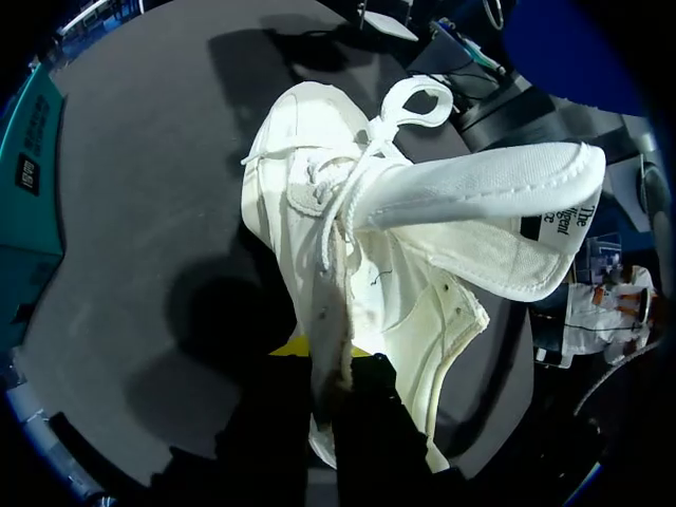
Estimate how far from the lens pixel column 240, row 185 is.
Answer: The estimated depth of pixel column 240, row 185 from the camera is 0.198m.
Which is farther out, pixel column 221, row 82 or pixel column 228, row 404?
Answer: Of pixel column 221, row 82 and pixel column 228, row 404, the one farther from the camera is pixel column 221, row 82.
From this vantage point, how far off is pixel column 238, row 187?
Answer: Relative to the camera, pixel column 238, row 187 sits at a depth of 0.197m.
Which is nearer to us in this shot, pixel column 164, row 329 or pixel column 211, row 170?
Answer: Of the two, pixel column 164, row 329 and pixel column 211, row 170, the one nearest the camera is pixel column 164, row 329.
is pixel column 212, row 188 closer than 0.3m to the camera
Answer: yes
Measure how far pixel column 240, row 185 and pixel column 211, row 170 are from each other.
Answer: Straight-line distance, pixel column 240, row 185 to pixel column 211, row 170: 0.036m.
